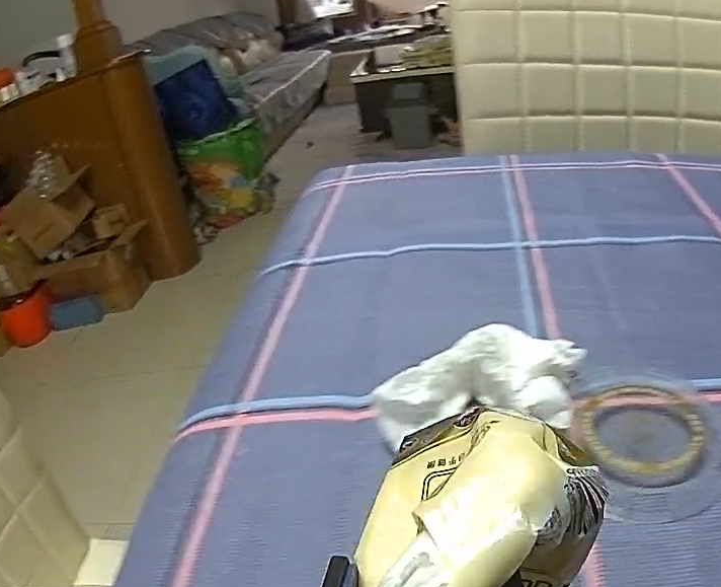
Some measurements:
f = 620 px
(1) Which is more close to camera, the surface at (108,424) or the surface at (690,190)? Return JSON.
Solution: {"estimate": "surface at (690,190)"}
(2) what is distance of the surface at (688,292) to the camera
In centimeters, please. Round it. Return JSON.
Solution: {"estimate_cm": 35}
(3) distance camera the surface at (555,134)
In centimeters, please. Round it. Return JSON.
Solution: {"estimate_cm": 70}
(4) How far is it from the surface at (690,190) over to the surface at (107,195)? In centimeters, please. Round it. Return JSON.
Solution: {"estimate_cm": 214}
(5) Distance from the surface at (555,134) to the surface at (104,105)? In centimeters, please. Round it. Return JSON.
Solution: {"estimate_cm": 184}
